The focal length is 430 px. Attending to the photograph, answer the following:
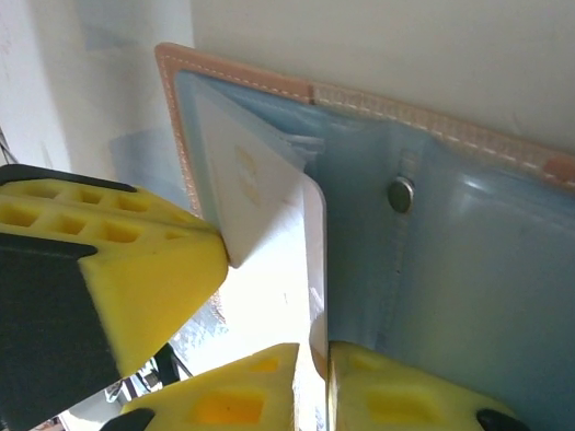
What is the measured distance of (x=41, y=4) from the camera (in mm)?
208

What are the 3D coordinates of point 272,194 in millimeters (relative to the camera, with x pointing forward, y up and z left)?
(94, 5, 3)

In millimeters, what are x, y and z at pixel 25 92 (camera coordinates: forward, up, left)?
(314, 88, 187)

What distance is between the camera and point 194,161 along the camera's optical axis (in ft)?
0.43

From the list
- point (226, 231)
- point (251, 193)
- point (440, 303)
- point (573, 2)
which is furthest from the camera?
point (226, 231)

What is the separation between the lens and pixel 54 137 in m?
0.30

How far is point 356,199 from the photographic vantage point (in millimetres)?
84

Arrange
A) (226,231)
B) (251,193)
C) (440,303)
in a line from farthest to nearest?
(226,231) → (251,193) → (440,303)

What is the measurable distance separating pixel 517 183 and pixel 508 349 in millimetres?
30

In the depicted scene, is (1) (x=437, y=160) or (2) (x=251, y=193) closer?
(1) (x=437, y=160)

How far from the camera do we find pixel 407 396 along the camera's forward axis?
0.07 m

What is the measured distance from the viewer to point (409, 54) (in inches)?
2.65

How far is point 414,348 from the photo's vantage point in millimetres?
89

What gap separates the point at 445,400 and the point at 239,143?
6.7 centimetres

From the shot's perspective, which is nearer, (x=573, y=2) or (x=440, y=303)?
(x=573, y=2)

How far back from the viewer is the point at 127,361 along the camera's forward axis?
0.11 m

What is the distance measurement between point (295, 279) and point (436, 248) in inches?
1.40

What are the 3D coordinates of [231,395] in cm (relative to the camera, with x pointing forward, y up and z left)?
(7.2, -3.0, 0.9)

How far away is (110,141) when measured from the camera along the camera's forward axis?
20.5 centimetres

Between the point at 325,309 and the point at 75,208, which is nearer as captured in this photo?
the point at 325,309

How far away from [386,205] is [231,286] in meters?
0.08

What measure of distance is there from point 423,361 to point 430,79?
57mm

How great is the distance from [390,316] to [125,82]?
0.13 m
